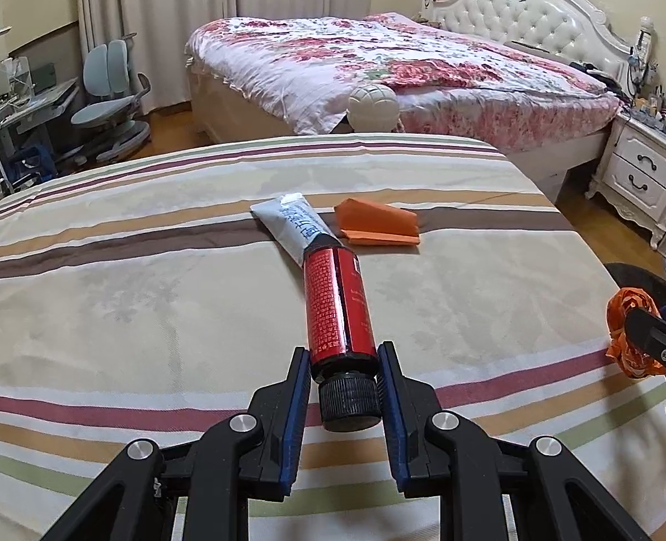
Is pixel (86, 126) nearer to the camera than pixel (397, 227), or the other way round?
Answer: pixel (397, 227)
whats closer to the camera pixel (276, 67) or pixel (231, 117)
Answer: pixel (276, 67)
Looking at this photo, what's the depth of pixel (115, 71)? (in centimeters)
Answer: 162.6
